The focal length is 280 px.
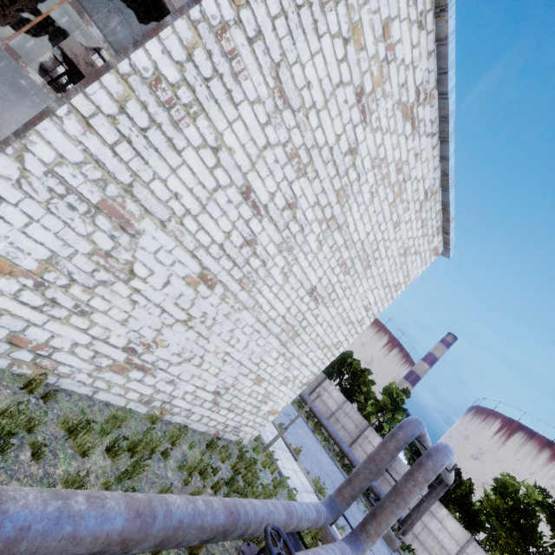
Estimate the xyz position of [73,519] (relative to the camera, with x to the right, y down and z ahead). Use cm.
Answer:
(-200, 237, 272)

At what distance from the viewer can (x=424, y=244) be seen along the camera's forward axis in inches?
413

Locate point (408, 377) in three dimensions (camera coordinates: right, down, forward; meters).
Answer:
(37.13, 28.49, 78.94)

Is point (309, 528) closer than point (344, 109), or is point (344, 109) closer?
point (344, 109)

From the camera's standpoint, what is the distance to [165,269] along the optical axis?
5.49m

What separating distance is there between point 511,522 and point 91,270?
31.7 metres

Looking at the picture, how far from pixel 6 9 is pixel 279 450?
1011 inches

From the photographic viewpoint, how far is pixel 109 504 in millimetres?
3086

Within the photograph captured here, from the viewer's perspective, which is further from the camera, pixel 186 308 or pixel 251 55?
pixel 186 308

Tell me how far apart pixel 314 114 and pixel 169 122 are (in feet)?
9.46

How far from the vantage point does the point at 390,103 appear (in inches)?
257

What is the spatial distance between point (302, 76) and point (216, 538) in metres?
7.99

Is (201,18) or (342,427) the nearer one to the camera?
(201,18)

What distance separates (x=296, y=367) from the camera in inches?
383

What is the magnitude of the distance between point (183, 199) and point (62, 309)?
284cm

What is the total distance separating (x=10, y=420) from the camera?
3.95 meters

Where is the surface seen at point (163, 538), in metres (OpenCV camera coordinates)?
(-1.45, 3.33, 3.53)

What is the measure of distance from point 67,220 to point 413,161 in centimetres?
836

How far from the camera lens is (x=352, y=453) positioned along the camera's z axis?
71.9 feet

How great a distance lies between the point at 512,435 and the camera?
67812 millimetres

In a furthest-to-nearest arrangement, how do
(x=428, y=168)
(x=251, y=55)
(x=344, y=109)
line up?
(x=428, y=168)
(x=344, y=109)
(x=251, y=55)

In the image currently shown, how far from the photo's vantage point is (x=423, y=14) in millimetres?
5887

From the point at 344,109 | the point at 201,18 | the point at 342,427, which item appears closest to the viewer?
the point at 201,18
